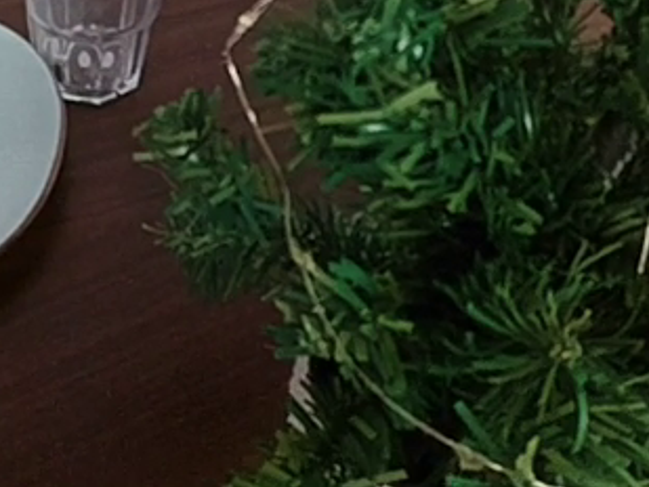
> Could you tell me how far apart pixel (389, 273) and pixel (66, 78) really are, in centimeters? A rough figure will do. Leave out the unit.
29
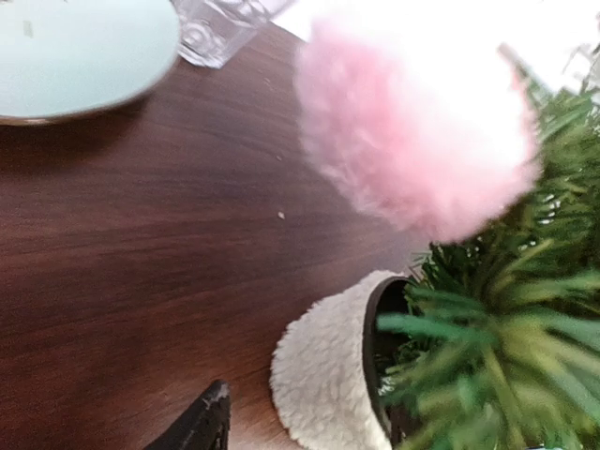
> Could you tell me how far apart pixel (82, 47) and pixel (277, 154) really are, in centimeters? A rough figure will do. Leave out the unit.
16
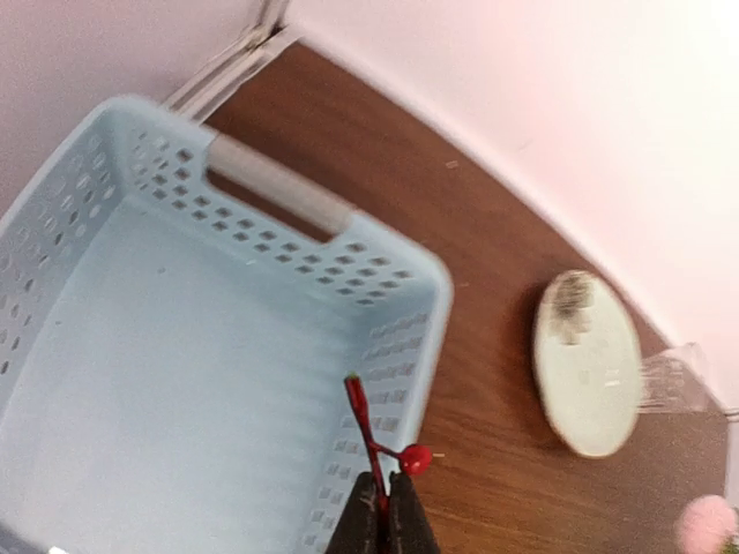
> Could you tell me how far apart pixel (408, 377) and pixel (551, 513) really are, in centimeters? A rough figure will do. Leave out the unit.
25
